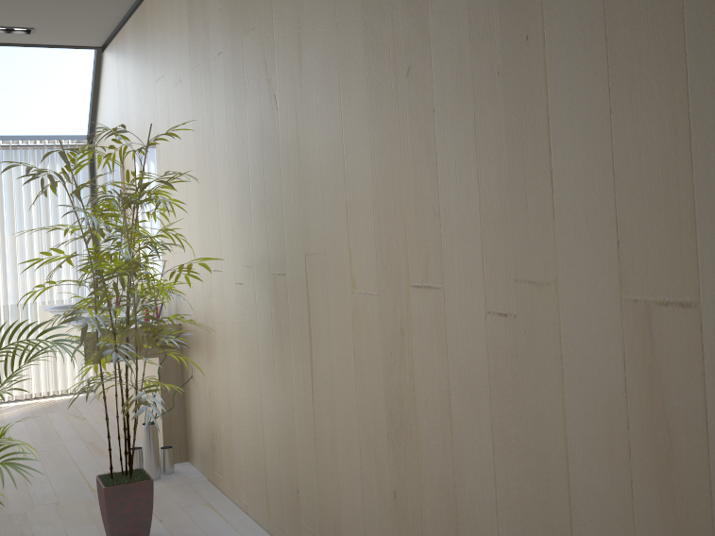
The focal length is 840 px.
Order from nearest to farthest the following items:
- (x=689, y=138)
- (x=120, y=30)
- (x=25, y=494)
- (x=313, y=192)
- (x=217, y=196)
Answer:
(x=689, y=138)
(x=313, y=192)
(x=217, y=196)
(x=25, y=494)
(x=120, y=30)

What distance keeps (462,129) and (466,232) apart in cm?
25

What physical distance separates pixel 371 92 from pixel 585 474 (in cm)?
125

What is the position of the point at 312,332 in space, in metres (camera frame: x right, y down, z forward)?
(-0.16, 0.23, 2.99)

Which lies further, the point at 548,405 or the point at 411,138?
the point at 411,138

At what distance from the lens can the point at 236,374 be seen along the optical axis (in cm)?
380

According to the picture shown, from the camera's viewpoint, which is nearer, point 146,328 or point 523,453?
point 523,453

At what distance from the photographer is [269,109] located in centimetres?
322

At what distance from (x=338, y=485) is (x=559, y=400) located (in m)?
1.25

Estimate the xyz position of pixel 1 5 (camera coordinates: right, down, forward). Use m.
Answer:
(-2.21, -1.63, 5.01)

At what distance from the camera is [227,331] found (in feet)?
12.8

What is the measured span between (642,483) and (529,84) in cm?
84

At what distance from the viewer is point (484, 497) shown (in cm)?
210

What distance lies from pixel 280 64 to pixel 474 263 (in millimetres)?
1402

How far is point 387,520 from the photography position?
8.42 feet

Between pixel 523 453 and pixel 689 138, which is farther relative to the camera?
pixel 523 453

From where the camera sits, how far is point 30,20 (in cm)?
540

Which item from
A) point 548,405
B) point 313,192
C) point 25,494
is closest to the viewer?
point 548,405

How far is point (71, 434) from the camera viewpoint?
215 inches

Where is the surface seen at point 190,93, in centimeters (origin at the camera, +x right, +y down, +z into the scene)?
(-85, -89, 420)

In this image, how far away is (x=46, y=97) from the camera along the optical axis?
16.1 metres

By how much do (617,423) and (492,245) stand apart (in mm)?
509

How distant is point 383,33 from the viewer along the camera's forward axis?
93.5 inches
